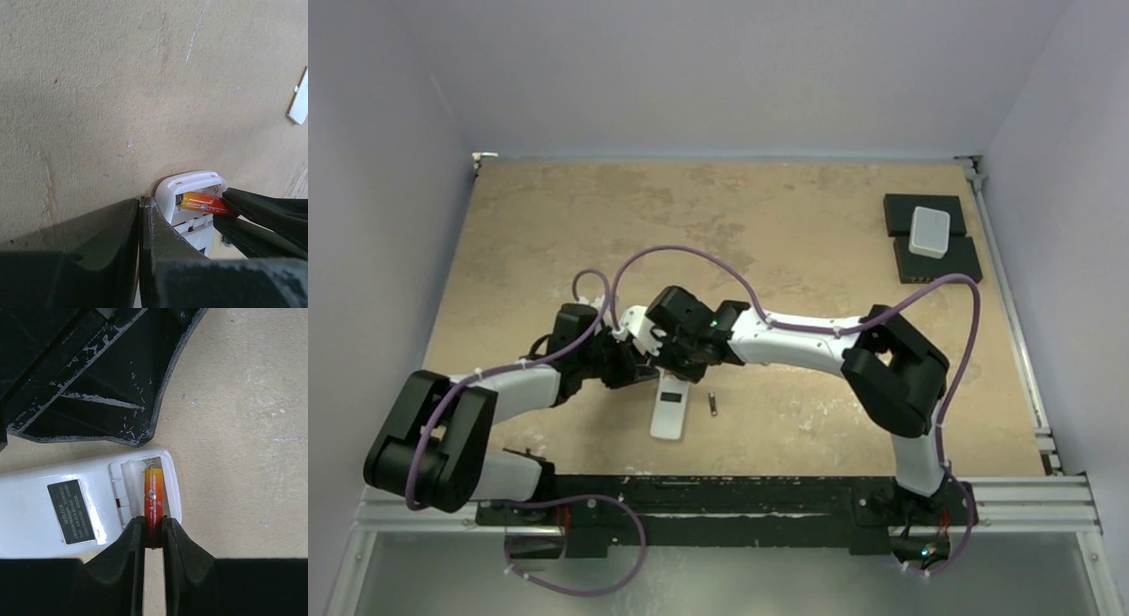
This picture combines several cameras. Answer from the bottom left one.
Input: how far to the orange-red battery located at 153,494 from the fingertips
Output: 1.1 centimeters.
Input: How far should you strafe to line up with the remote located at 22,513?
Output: Left 7.3 centimeters.
